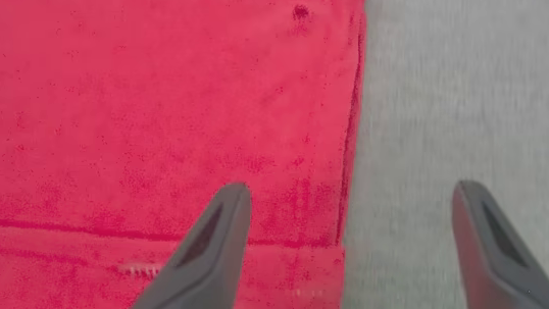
Let me know the depth of the point at (48, 48). I need it in inches.
Answer:
9.8
Let me know the depth of the point at (198, 64). I need it in inches.
Answer:
9.3
Let me know the depth of the point at (436, 293). I need it in inches.
Answer:
7.4
Let me know the depth of the point at (43, 182). I need it in inches.
Answer:
8.6
Let me know the depth of the point at (296, 224). I need it in inches.
Answer:
7.8
Let me know the depth of the point at (501, 47). I need it in inches.
Answer:
9.1
